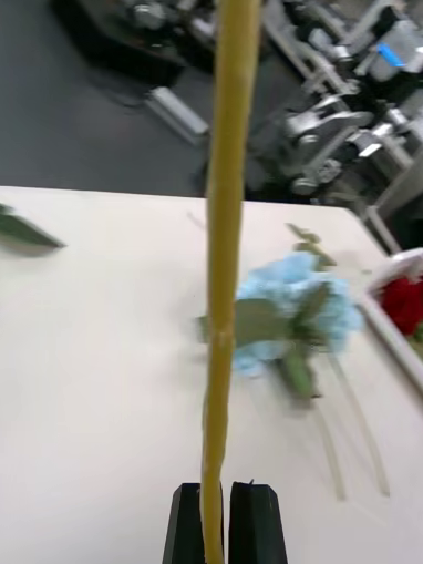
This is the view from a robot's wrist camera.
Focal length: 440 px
I'd like the distance from the camera to the point at [85, 218].
(A) 20in
(B) 11in
(C) 36in
(D) 6in
A
Not the pixel distance, the real one: how far is the point at [182, 154] from the point at [259, 228]?
(A) 144in
(B) 542in
(C) 279in
(D) 74in
D
Let me know the depth of the point at [102, 22].
(A) 44in
(B) 440in
(C) 95in
(D) 205in
C
Depth to the point at [259, 228], please.
(A) 31in
(B) 18in
A
Is it the case that the point at [353, 499] lies farther from the camera than the point at [298, 64]?
(A) Yes
(B) No
B
depth of the point at [182, 430]
(A) 32in
(B) 62in
(C) 16in
(D) 8in
C
